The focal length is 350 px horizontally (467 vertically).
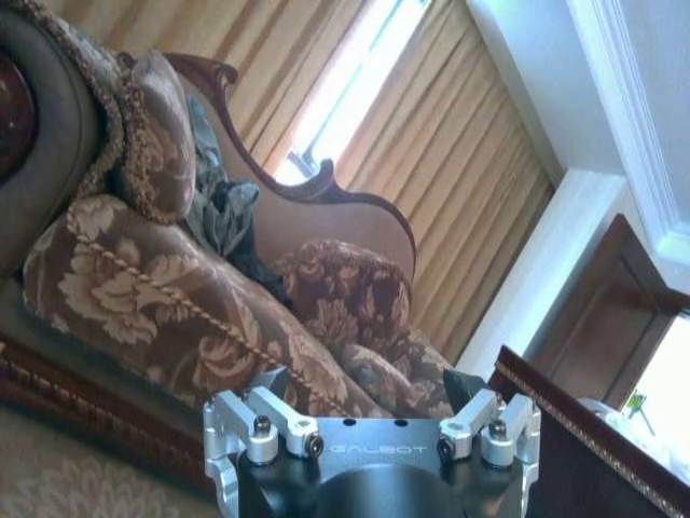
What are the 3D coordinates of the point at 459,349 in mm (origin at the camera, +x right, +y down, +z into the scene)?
(1080, 640, 3465)

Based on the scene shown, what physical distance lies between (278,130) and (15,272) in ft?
5.361

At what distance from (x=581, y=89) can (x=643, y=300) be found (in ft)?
4.052

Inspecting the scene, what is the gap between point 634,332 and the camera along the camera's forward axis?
8.355 ft

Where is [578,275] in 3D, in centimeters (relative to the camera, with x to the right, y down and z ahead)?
(155.5, 6.8, 238.5)

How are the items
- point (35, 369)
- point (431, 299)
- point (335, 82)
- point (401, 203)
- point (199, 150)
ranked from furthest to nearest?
point (431, 299)
point (401, 203)
point (335, 82)
point (199, 150)
point (35, 369)

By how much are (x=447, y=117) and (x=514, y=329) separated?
1339mm

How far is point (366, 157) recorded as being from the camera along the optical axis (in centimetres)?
257.7

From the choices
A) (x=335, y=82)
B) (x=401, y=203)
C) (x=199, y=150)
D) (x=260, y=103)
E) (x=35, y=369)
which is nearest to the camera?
(x=35, y=369)

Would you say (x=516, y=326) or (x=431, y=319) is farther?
(x=431, y=319)

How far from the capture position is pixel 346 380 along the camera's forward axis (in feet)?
3.840

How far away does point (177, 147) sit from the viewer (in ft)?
2.931

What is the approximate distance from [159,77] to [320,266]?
0.852m

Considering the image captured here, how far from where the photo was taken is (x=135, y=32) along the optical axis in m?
1.825

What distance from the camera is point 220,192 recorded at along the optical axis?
1.281 meters

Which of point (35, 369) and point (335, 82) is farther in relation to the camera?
point (335, 82)

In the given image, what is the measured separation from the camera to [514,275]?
2.836 meters

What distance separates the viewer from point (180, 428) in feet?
3.002

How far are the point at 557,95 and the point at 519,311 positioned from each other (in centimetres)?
121.2

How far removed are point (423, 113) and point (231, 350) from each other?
88.97 inches

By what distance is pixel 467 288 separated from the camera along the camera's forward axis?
332.2 cm

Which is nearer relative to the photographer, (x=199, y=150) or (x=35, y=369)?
(x=35, y=369)

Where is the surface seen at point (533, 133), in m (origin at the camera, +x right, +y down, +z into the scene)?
(1.600, -0.848, 3.068)
